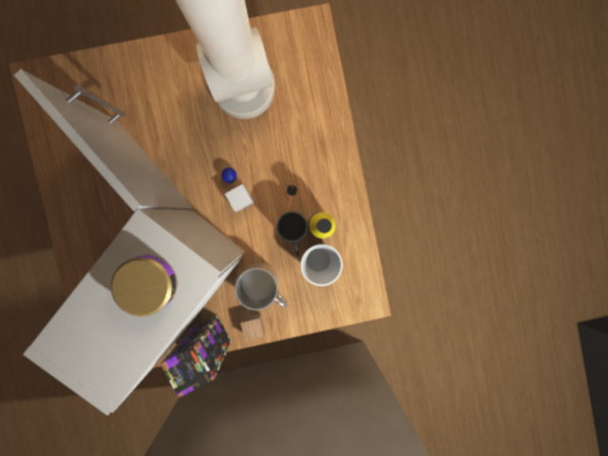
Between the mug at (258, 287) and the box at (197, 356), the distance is 0.231m.
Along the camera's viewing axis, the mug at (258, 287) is 0.842m out.
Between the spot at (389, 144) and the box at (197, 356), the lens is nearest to the box at (197, 356).
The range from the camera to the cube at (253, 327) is 0.806m.
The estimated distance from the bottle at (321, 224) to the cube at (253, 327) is 0.291m.
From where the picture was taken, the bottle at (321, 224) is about 0.710m away.
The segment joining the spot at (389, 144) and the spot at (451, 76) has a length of 0.389m.
